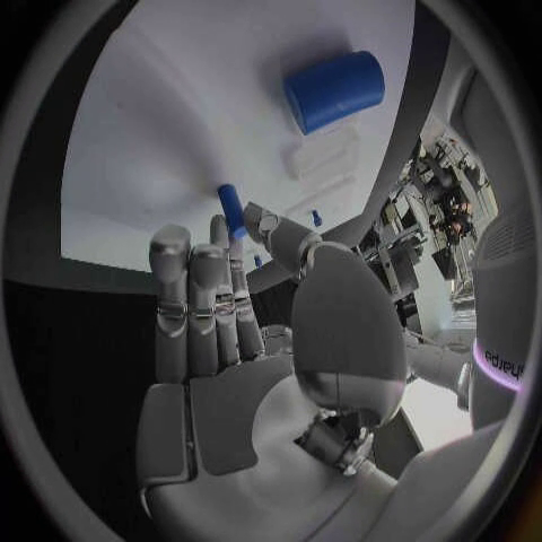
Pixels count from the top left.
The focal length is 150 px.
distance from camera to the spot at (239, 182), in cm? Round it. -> 14 centimeters
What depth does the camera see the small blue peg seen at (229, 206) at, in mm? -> 125 millimeters
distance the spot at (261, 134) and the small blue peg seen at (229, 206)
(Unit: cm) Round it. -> 5 centimeters
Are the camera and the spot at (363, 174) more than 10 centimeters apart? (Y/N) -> Y
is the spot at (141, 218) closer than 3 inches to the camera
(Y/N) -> N
